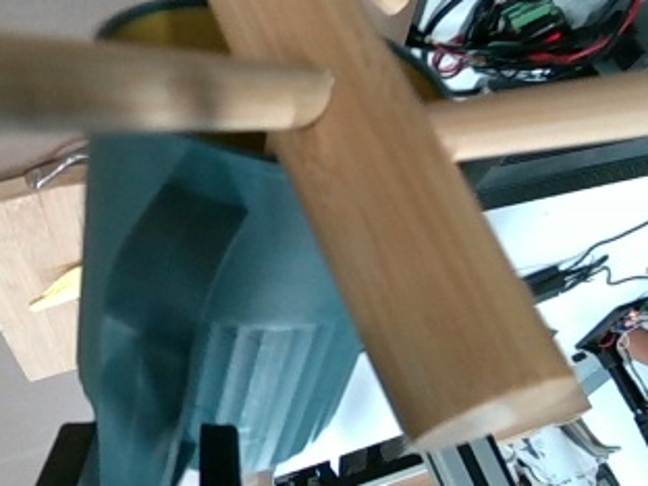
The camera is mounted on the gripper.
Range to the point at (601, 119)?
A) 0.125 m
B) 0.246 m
A)
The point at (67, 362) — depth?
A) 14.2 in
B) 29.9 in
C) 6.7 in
B)
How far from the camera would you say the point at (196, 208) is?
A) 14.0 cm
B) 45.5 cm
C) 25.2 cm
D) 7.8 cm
A)
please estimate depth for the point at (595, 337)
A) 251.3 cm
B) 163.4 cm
B)
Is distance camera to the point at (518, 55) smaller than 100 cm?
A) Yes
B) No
A)
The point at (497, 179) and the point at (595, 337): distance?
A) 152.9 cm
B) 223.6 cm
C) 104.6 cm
C)
